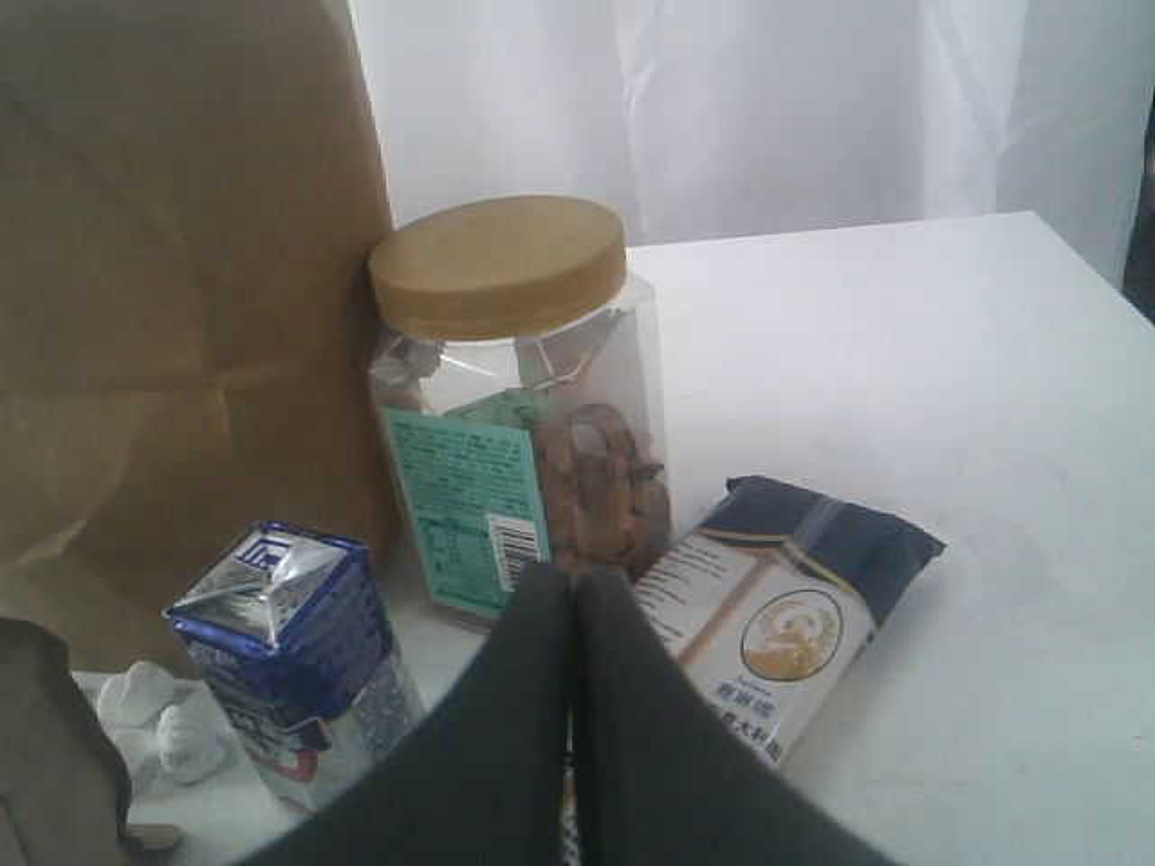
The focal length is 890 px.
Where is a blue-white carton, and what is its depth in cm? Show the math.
Pixel: (287, 661)
Edges: (221, 707), (385, 610)
Apparent size = √((385 − 221)² + (707 − 610)²) = 191 px
Real size ≈ 5.8 cm
Distance = focal length × real size ÷ apparent size = 890 × 5.8 ÷ 191 = 27.0 cm
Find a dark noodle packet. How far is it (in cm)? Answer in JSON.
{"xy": [784, 603], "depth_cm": 34.4}
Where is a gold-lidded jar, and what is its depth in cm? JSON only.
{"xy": [513, 408], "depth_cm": 32.2}
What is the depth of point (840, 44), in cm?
73.7
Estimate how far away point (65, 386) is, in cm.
32.5
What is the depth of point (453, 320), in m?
0.307
